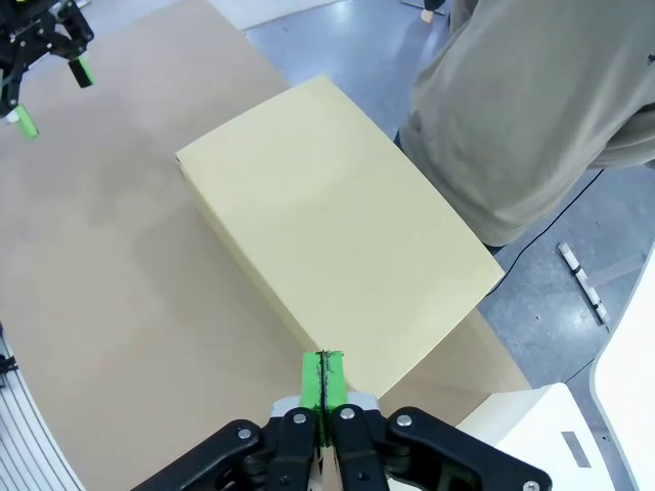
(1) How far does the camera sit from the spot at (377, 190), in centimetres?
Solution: Roughly 39.4 centimetres.
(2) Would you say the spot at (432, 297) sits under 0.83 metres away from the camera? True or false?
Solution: true
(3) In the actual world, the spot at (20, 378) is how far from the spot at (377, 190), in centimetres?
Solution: Straight line: 68.9 centimetres.
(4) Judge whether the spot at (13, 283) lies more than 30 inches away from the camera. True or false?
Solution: false
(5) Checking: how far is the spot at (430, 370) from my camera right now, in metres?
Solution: Roughly 0.461 metres from the viewpoint.
